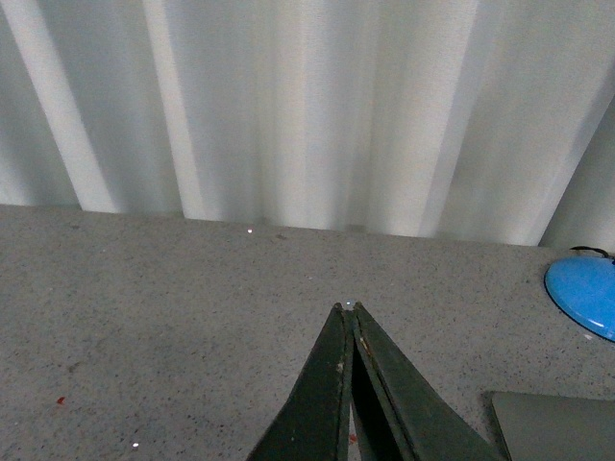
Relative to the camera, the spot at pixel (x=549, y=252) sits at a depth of 51.8 cm.
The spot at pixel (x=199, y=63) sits 42.0 cm from the camera.
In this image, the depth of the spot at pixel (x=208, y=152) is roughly 47.7 cm.
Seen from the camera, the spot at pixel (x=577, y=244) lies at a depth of 53.8 cm.
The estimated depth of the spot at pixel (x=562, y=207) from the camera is 52.3 cm.
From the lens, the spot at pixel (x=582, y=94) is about 40.5 cm away.
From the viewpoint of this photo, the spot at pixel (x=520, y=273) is 47.6 cm away.
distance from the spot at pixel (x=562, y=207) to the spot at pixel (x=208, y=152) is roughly 48.2 cm
